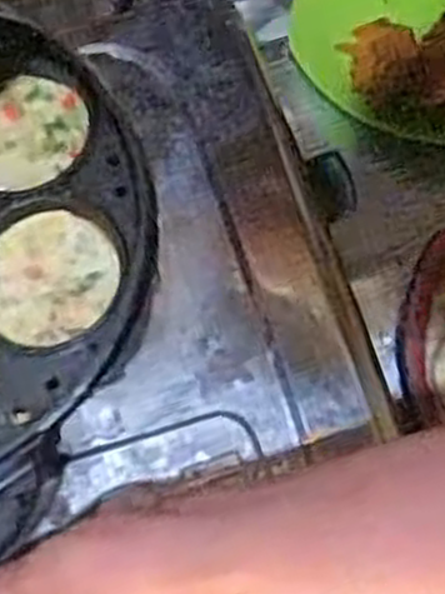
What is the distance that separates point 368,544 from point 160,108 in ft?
1.069

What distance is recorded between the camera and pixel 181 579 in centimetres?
39.7

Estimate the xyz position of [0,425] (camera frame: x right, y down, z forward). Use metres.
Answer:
(-0.108, 0.061, 0.511)

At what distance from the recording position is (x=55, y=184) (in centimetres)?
55.0

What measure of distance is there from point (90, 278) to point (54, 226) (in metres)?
0.035

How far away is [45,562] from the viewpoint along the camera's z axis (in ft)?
1.408

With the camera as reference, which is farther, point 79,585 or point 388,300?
point 388,300

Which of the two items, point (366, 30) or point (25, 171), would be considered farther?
point (366, 30)

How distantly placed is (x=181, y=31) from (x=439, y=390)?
305mm

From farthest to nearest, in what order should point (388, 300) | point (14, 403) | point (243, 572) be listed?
point (388, 300) → point (14, 403) → point (243, 572)

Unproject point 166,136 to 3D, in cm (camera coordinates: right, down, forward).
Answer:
(-3.5, -9.9, 61.0)

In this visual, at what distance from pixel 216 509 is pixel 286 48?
489 mm

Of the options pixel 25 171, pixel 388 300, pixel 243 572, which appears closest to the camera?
pixel 243 572

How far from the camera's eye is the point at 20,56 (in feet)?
1.890

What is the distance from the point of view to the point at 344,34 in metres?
0.793

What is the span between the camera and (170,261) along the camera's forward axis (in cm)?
59.4

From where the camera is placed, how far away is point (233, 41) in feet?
2.063

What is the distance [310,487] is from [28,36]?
12.70 inches

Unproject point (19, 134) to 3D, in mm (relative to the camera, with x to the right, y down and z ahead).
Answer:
(-118, -95, 576)

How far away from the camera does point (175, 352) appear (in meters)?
0.580

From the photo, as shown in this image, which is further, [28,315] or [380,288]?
[380,288]

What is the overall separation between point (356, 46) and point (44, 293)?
381mm

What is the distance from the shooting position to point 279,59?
807 mm
